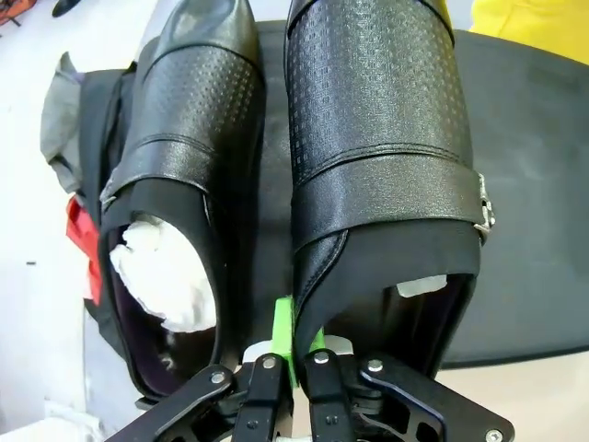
Compute the depth of the paper-filled shoe at [184, 165] in camera coordinates. (in inches) Format: JSON
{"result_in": 5.5}
The white paper ball at [165, 273] and the stand at [535, 184]: which of them is farther from the lens? Format: JSON
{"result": "stand"}
Depth estimate for the surface at [521, 165], please. (in inches) Format: JSON
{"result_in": 8.1}
Work out how far the surface at [512, 382] is from the camera's viewpoint. (in inches) Format: JSON
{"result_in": 10.4}
Depth estimate for the surface at [222, 33], please. (in inches) Format: JSON
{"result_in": 6.8}
Find the depth of the surface at [472, 344]. (in inches) Format: JSON
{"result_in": 8.6}
